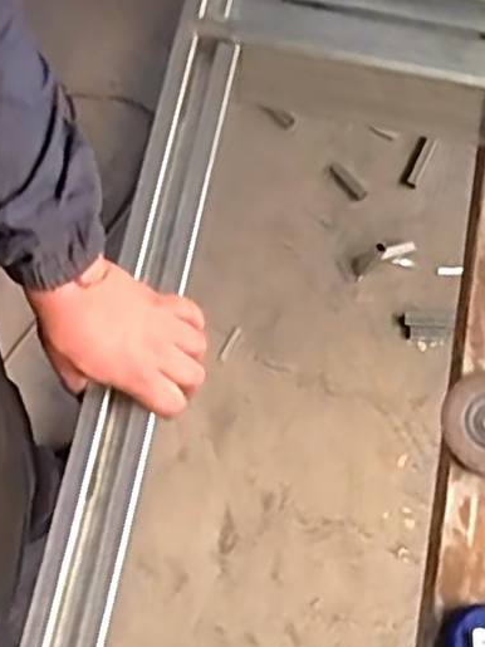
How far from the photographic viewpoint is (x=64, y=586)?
2.167 ft

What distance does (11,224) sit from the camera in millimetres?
558

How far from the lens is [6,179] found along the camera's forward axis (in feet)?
1.802

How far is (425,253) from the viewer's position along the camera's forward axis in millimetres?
1510

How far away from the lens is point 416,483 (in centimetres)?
140.8

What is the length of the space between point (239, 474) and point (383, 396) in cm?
28.1

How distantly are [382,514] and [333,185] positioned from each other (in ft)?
1.948

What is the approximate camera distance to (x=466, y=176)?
148.2cm

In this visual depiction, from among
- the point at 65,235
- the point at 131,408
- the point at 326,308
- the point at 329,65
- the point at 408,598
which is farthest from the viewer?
the point at 326,308

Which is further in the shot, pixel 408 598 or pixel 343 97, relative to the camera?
pixel 408 598

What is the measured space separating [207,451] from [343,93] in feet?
2.469

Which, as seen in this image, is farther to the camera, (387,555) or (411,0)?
(387,555)

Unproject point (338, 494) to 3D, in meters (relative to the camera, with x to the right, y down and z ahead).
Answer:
(0.160, 0.284, 1.408)

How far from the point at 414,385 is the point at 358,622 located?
0.400 meters

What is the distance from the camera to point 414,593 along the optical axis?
134.1 cm

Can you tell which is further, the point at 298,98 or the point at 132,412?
the point at 298,98

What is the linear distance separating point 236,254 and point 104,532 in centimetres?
92.6

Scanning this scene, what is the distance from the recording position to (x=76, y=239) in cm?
59.2

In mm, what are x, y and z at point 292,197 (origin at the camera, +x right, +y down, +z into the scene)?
(91, -227, 1558)

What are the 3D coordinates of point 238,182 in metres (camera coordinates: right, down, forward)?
(-0.007, -0.253, 1.560)

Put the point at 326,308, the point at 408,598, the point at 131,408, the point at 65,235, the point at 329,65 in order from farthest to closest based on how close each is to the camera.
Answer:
the point at 326,308
the point at 408,598
the point at 329,65
the point at 131,408
the point at 65,235

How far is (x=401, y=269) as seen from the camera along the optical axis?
4.959ft

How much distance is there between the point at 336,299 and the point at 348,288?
0.031m
